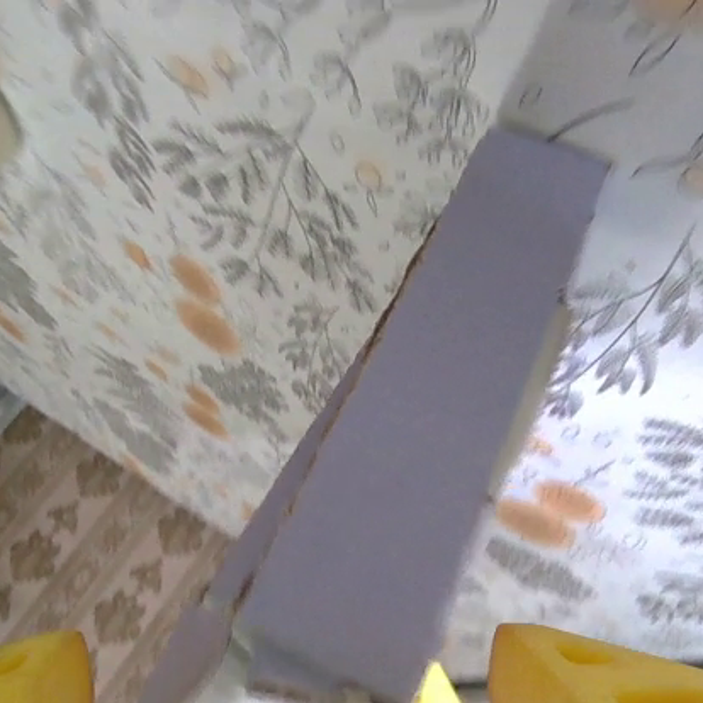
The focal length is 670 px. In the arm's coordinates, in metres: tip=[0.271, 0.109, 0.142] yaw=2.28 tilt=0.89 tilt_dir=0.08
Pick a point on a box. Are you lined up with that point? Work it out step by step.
Box: pixel (432, 442)
Spot straight below the gripper: (643, 113)
Gap right in the image: about -0.001 m
Gap up in the image: about -0.010 m
Image right, in the arm's axes = (cos(yaw), sin(yaw)) = (cos(2.28), sin(2.28)) = (-0.651, 0.759)
Image up, in the arm's axes = (-sin(yaw), cos(yaw)) = (-0.759, -0.651)
Move = gap right * image right + gap up * image up = -0.001 * (-0.651, 0.759) + (-0.010) * (-0.759, -0.651) = (0.008, 0.006) m
Target = tip + move = (0.271, 0.109) + (0.008, 0.006) = (0.279, 0.115) m
Distance to move = sqrt(0.008^2 + 0.006^2) = 0.010 m
Lined up (within 0.02 m)? 0.010 < 0.02, so yes
